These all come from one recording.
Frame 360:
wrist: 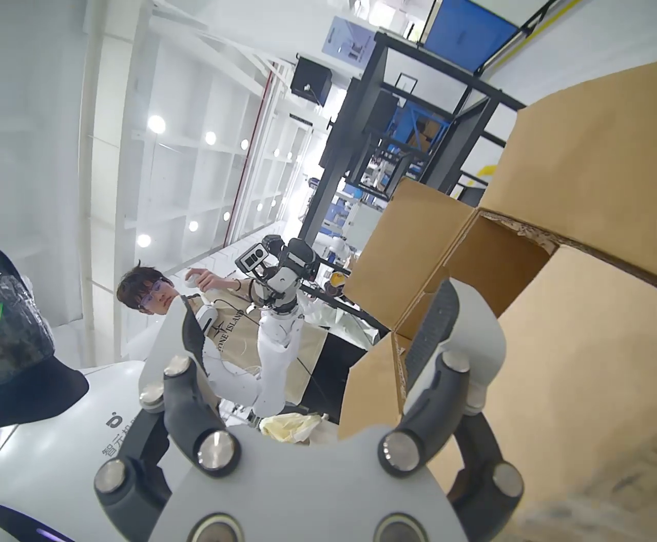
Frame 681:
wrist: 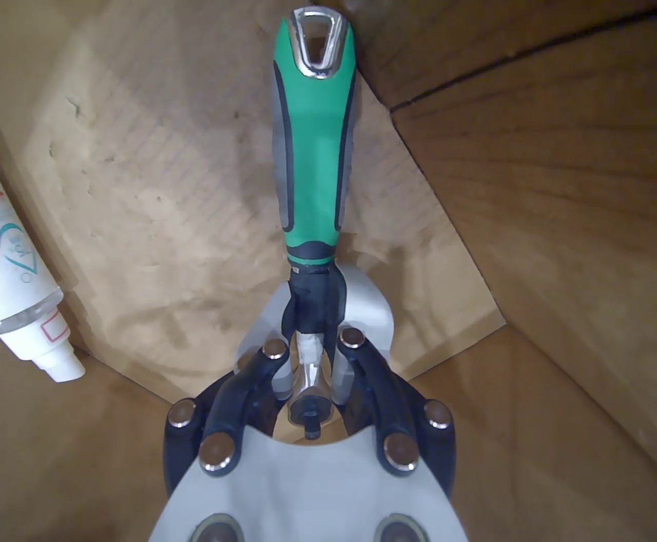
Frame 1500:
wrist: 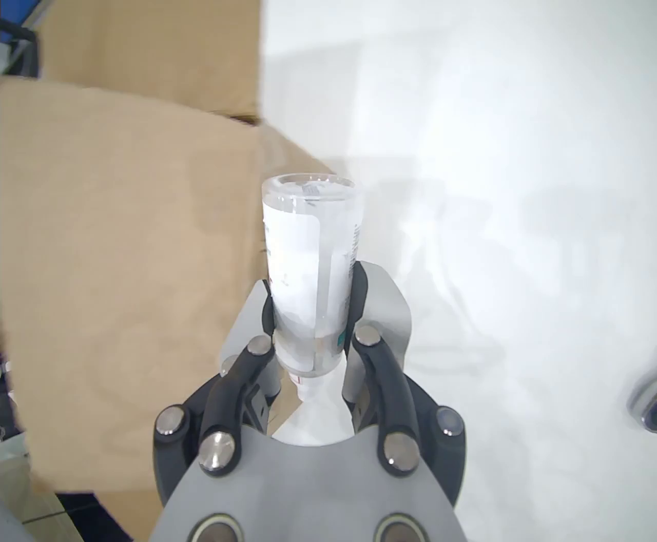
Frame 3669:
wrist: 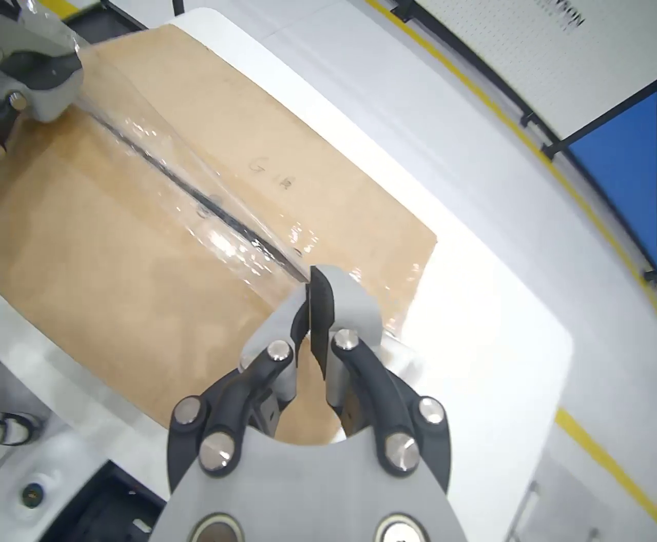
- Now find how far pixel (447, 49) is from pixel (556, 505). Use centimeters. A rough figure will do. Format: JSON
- {"result_cm": 294}
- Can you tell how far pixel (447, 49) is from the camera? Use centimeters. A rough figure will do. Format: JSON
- {"result_cm": 166}
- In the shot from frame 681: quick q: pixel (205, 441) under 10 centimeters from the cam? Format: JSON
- {"result": true}
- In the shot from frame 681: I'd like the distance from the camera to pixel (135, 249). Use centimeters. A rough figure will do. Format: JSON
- {"result_cm": 12}
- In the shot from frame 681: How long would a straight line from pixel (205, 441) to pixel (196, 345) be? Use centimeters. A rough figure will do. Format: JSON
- {"result_cm": 11}
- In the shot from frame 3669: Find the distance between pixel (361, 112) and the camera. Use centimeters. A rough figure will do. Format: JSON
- {"result_cm": 133}
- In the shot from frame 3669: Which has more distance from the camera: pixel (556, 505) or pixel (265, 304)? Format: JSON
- {"result": "pixel (556, 505)"}
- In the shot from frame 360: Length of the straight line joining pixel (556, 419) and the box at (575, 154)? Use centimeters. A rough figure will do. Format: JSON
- {"result_cm": 19}
